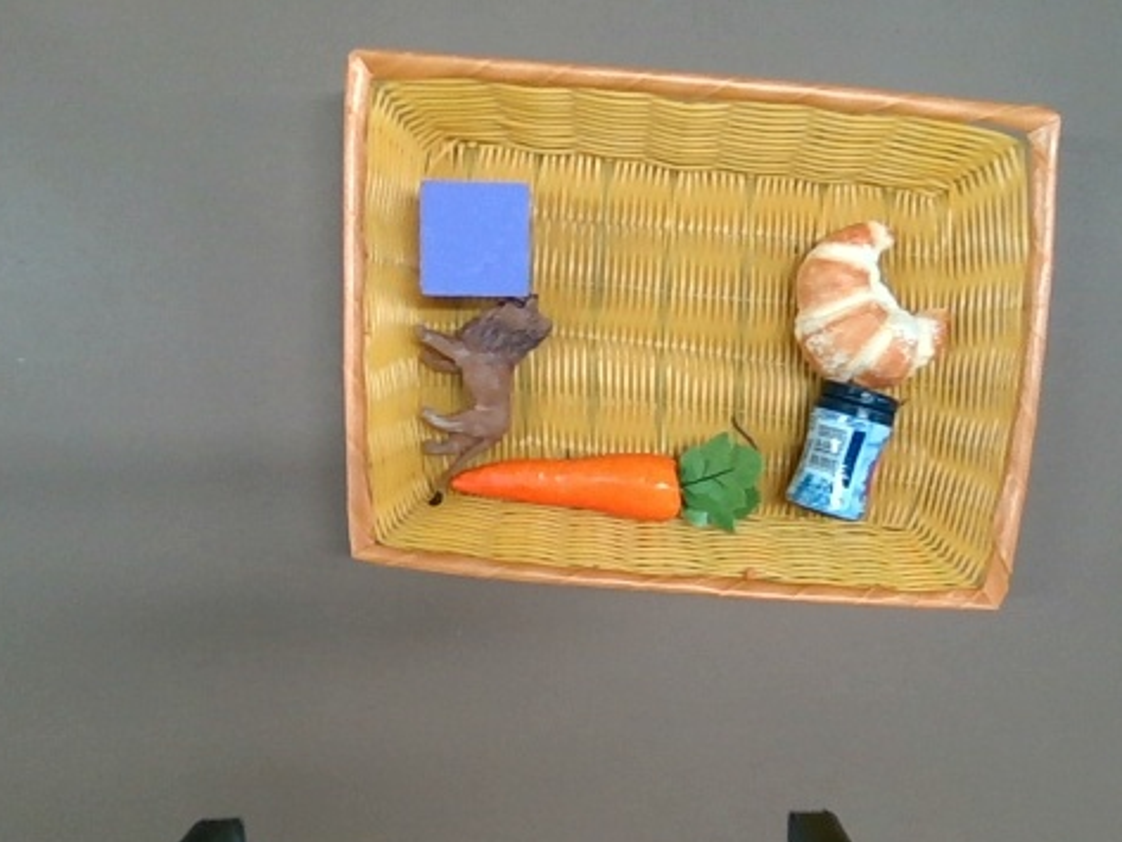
If an opening were sized for the basket seen at (684, 188) but the cube seen at (473, 224) needed to pass through, would it be too narrow or too wide? Return JSON.
=> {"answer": "too wide"}
Answer false or true: the cube seen at (473, 224) is to the right of the croissant. Return JSON.
=> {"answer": "false"}
If a robot misplaced the cube seen at (473, 224) onto the croissant's location, which direction in the image fixes it, left or right? Return JSON.
=> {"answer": "left"}
